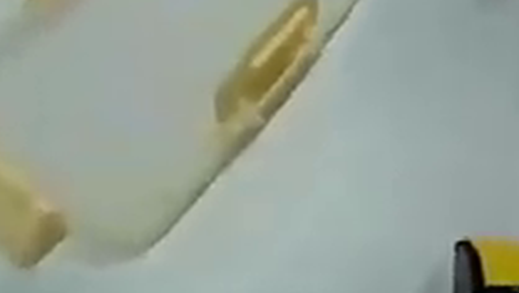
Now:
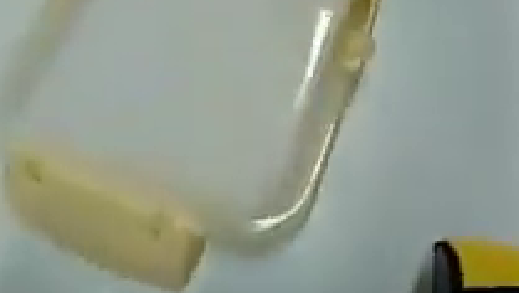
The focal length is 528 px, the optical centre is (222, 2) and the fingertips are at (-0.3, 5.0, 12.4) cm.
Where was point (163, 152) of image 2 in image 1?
[60, 152]
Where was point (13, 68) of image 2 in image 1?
out of view
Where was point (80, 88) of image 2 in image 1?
[14, 87]
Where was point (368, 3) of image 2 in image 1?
[270, 78]
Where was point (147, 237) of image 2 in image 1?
[12, 208]
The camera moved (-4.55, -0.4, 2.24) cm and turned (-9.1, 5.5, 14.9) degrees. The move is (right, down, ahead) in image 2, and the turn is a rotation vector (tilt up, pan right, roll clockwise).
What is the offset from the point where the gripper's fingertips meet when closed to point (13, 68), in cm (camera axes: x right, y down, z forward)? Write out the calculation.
Same point in image 1: out of view, so can't triangulate
Depth by eye ~ 18.1 cm
Right of the camera ~ -7.6 cm
Down from the camera ~ 2.4 cm
From the fingertips = (right, down, depth) - fingertips = (-7.6, 2.4, 18.1) - (-0.3, 5.0, 12.4) = (-7.3, -2.6, 5.7) cm
Between the fingers? no
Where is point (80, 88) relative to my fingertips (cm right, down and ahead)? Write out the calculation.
Same point in image 1: (14, 87)
Lens distortion: large, but it mostly cancels out here
With the camera's turn undone = (14, 87) rotated by (9.1, -5.5, -14.9) degrees = (-22, 63)
Parallax in x = -22 - 80 = -102 px
Pixels from centre = -22 - 222 = -244 px
Depth = (focal length * move right - pixels from centre * move ahead) / parallax = (528 * (-4.55) - (-244) * 2.24) / (-102) = (-2402.4 - (-546.56)) / (-102) = -1855.84 / (-102) = 18.2 cm
Right of the camera = (x - centre x) * depth / focal length = (80 - 222) * 18.2 / 528 = -4.9 cm
Down from the camera = (y - centre y) * depth / focal length = (88 - 2) * 18.2 / 528 = 3.0 cm
From the fingertips = (right, down, depth) - fingertips = (-4.9, 3.0, 18.2) - (-0.3, 5.0, 12.4) = (-4.6, -2.0, 5.8) cm
Between the fingers? no
